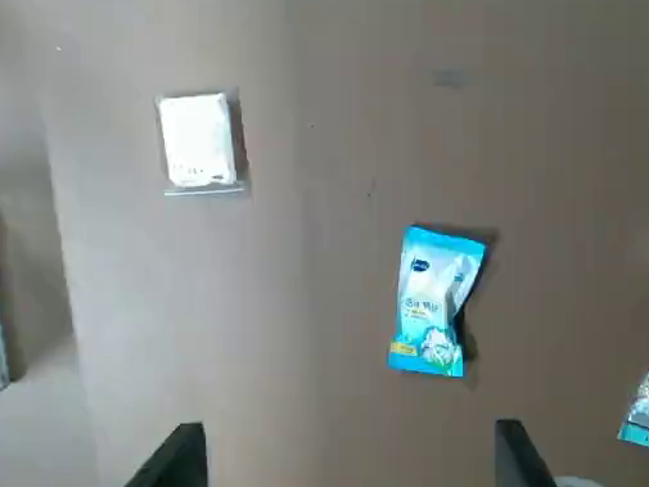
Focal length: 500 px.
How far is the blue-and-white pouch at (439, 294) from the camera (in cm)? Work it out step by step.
Physical size ≈ 17.6 cm
Opposite edges: (430, 373), (447, 229)
Apparent size = √((447 − 430)² + (373 − 229)²) = 145 px
Distance from the camera = focal length × physical size / apparent size = 500 × 17.6 / 145 = 60.7 cm
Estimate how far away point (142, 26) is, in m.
0.558
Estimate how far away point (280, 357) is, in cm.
62.1
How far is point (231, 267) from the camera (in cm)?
60.4
